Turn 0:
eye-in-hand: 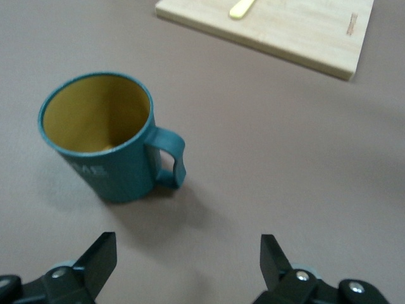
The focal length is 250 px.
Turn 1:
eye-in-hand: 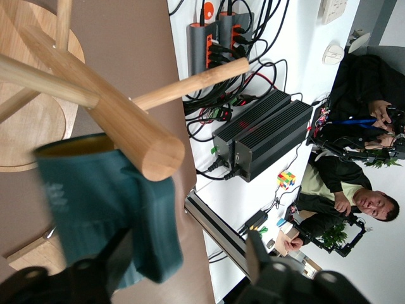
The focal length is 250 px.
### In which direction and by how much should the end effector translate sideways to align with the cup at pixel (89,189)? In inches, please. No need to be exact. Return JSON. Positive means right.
{"right_in": -2}

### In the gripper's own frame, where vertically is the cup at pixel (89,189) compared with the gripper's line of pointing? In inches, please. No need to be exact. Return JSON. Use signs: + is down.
{"down_in": -2}

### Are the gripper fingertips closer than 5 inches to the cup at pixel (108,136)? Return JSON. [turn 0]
{"value": false}

